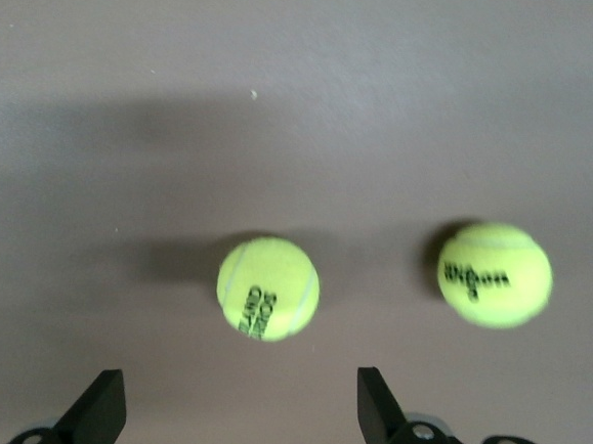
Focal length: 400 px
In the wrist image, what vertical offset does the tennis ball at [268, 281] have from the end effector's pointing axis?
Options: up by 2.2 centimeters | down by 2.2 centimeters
up by 2.2 centimeters
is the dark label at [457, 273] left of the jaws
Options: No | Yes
No
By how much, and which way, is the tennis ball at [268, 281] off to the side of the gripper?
right by 1.2 centimeters
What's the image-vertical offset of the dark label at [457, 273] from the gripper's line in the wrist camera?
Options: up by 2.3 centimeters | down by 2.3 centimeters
up by 2.3 centimeters
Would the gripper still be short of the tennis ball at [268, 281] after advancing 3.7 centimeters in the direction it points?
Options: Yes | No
Yes
